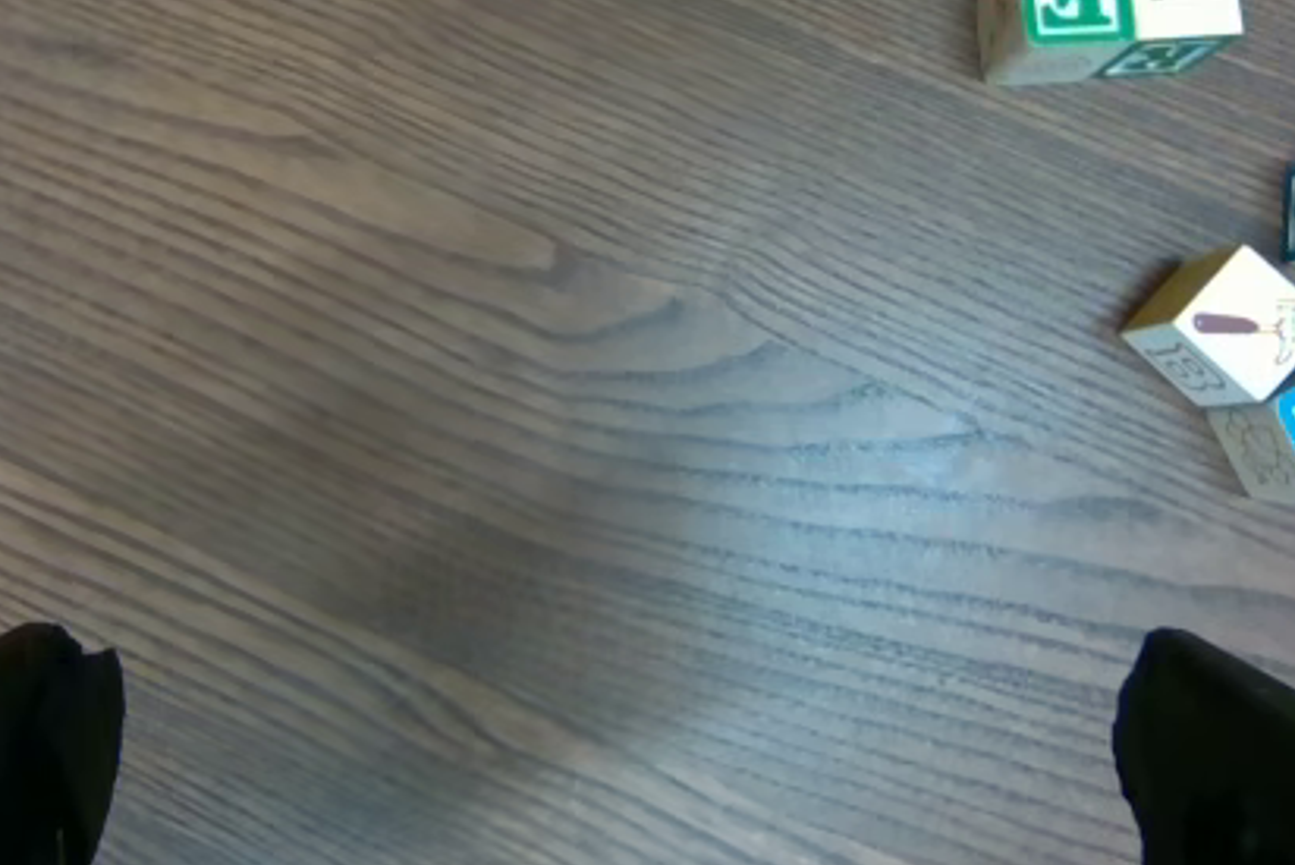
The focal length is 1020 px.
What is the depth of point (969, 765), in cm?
28.0
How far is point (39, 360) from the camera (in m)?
0.298
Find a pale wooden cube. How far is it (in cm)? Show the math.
Pixel: (1227, 325)
Edge pixels: (1173, 383), (1281, 274)
Size in the image = √((1281 - 1173)² + (383 - 274)²) = 153 px
True size ≈ 3.9 cm
Distance from the camera = focal length · true size / size in the image = 1020 · 3.9 / 153 = 26.0 cm
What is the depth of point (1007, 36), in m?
0.287
